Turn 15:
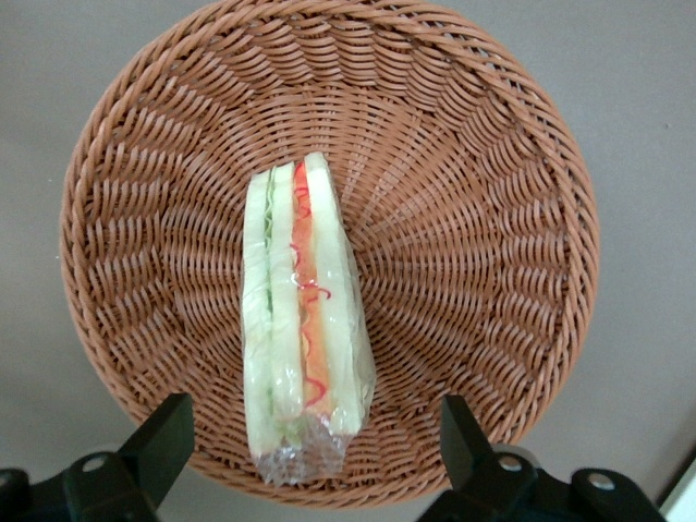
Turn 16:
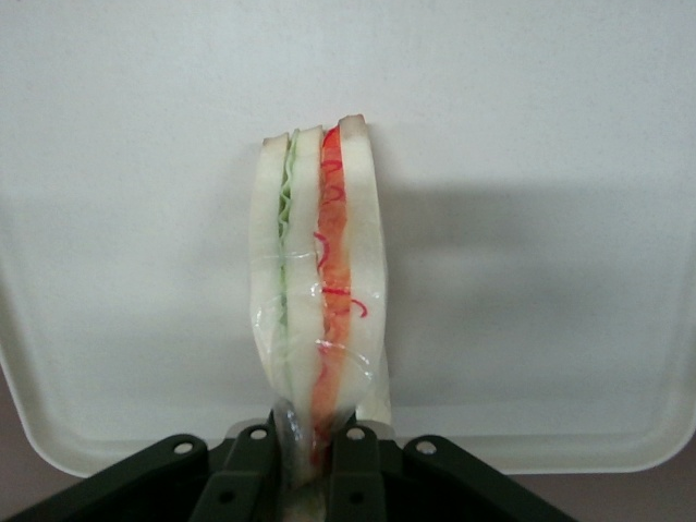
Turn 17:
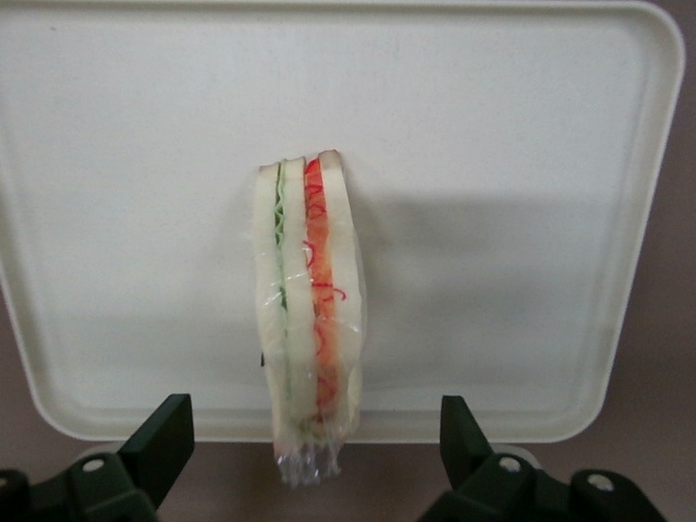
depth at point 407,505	31.9 centimetres
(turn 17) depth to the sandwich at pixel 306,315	18.9 centimetres
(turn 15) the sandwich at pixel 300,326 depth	18.4 centimetres
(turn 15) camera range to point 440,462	25.4 centimetres
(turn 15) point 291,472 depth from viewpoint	16.9 centimetres
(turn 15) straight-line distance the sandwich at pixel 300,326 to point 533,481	11.0 centimetres
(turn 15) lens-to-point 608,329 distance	27.9 centimetres
